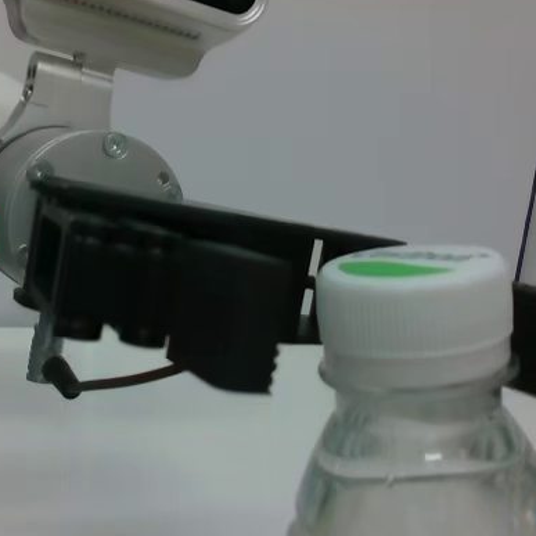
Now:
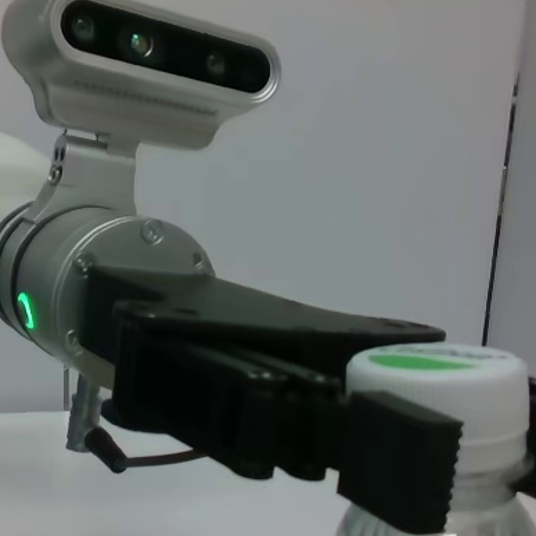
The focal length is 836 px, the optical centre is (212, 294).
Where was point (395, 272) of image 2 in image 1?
[427, 202]
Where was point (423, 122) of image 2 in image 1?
[465, 43]
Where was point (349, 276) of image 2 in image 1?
[379, 205]
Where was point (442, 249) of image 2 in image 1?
[478, 180]
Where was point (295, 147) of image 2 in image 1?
[329, 66]
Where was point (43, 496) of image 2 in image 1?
[58, 415]
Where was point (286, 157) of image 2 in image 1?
[318, 76]
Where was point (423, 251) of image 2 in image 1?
[458, 181]
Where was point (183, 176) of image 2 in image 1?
[210, 94]
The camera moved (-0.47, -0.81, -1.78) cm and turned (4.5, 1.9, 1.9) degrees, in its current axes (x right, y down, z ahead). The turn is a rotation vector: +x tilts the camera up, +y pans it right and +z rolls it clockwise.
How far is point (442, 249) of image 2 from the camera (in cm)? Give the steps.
In image 1: (478, 180)
Lens distortion: small
Corrected for the turn = (478, 180) rotated by (-4.5, -1.9, -1.9) degrees = (443, 239)
Disparity in y = 239 - 249 = -10 px
Pixels from centre = 239 - 294 = -55 px
Depth = (focal length * move down - pixels from centre * move ahead) / disparity = (836 * (-0.81) - (-55) * (-1.78)) / (-10) = (-677.16 - 97.9) / (-10) = -775.06 / (-10) = 77.5 cm
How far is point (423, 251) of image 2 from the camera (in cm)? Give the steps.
In image 1: (458, 181)
Lens distortion: small
Corrected for the turn = (458, 181) rotated by (-4.5, -1.9, -1.9) degrees = (424, 241)
Disparity in y = 241 - 251 = -10 px
Pixels from centre = 241 - 294 = -53 px
Depth = (focal length * move down - pixels from centre * move ahead) / disparity = (836 * (-0.81) - (-53) * (-1.78)) / (-10) = (-677.16 - 94.34) / (-10) = -771.5 / (-10) = 77.2 cm
